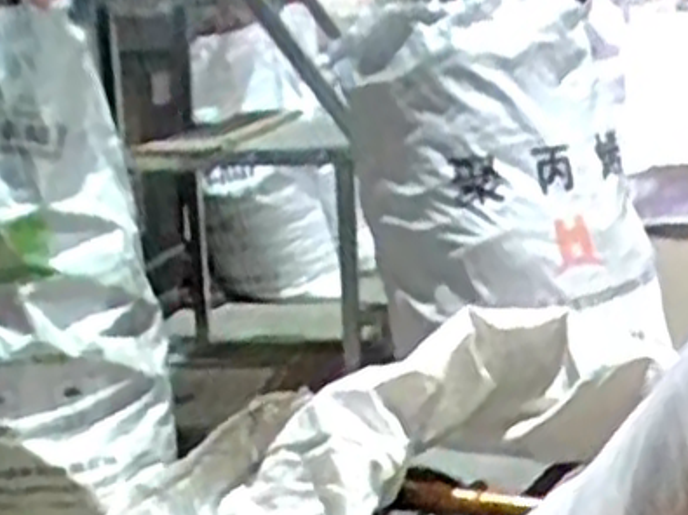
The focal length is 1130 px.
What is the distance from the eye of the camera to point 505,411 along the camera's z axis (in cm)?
84.2

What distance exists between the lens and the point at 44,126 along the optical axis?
67.17 inches

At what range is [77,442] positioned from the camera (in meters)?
1.695

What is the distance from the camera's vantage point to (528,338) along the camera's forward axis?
830mm

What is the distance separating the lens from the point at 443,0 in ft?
5.125

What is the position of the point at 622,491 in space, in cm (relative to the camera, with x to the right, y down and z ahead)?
(7.1, 6.0, 28.7)

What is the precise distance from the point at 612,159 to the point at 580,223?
0.149m

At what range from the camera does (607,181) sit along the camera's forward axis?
161.6 centimetres

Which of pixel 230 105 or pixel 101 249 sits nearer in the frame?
pixel 101 249

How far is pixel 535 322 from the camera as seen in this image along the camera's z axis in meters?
0.827

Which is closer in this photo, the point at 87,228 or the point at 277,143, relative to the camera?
the point at 87,228

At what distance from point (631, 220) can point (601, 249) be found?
0.096 m

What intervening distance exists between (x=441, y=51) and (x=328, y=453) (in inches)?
36.03

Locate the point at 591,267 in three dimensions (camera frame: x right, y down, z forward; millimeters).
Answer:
(342, 13, 1563)

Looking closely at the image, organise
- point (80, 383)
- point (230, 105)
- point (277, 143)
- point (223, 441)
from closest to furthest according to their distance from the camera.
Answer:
point (223, 441), point (80, 383), point (277, 143), point (230, 105)

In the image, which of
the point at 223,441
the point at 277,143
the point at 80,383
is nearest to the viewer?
the point at 223,441

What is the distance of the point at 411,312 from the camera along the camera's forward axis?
1566 millimetres

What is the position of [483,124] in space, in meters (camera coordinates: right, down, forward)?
(0.190, -0.182, 1.546)

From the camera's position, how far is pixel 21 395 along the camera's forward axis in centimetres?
166.2

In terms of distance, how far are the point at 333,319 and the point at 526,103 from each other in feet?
4.031

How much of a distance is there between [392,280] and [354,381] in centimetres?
84.1

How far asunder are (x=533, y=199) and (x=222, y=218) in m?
1.544

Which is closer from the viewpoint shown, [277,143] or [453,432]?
[453,432]
